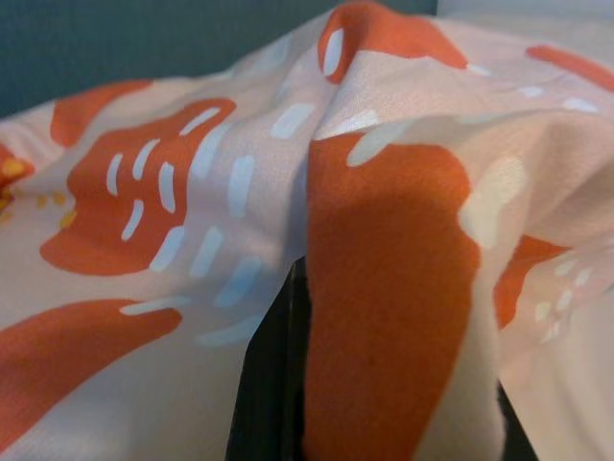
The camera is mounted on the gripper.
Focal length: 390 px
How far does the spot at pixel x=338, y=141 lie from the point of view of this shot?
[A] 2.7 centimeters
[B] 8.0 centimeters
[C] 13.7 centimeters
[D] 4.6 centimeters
B
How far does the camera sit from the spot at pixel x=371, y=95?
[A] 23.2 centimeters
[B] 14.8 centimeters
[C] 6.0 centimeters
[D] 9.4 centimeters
D
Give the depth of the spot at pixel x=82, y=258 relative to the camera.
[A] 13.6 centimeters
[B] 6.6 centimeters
A
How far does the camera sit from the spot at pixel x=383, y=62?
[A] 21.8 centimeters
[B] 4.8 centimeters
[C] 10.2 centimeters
C
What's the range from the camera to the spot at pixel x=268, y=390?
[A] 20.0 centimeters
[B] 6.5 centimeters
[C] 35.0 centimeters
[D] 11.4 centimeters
B
